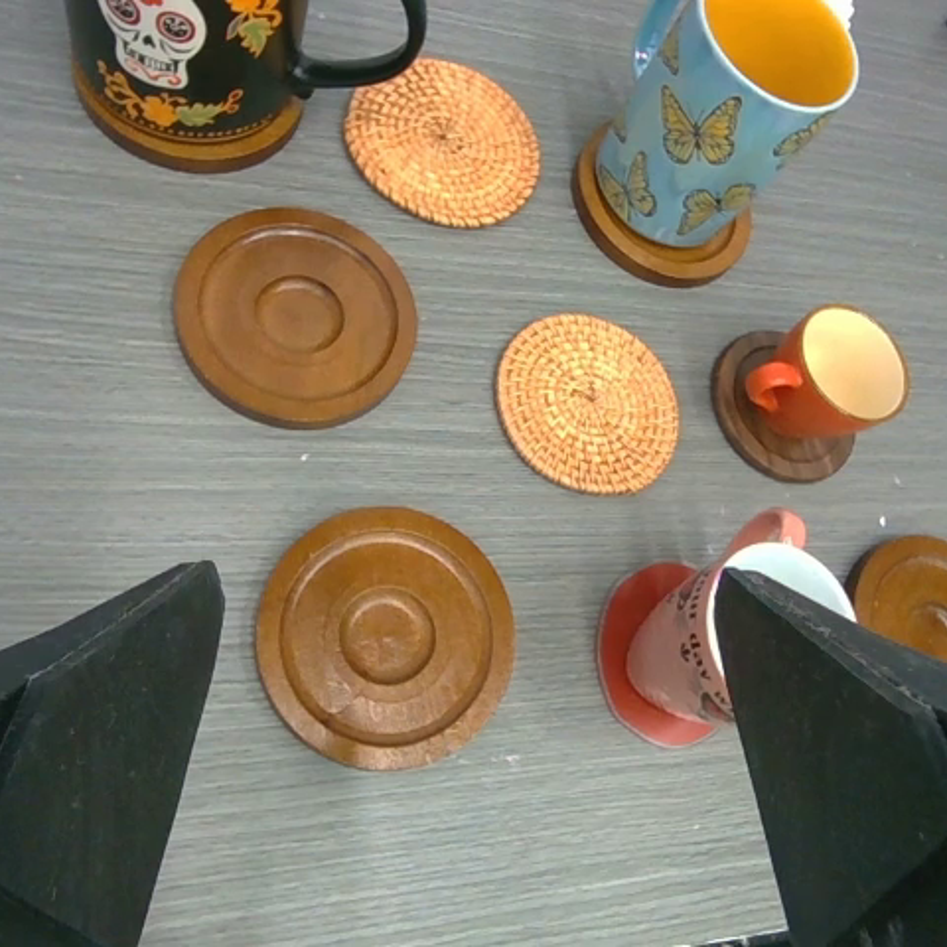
In gripper-forward terms, how far away is the large brown coaster located at (932, 602) from the tips? ~15.4 cm
Looking down from my wrist, is the red coaster located at (669, 734) off to my left? No
Tell me how far into the scene the orange cup located at (833, 385) sits, measured from the camera. ~40.5 cm
How should I move, left or right, to get my gripper in line with the orange cup located at (833, 385)? Right
How far is the red coaster located at (669, 734) from me, looking through this camera? ~38.6 cm
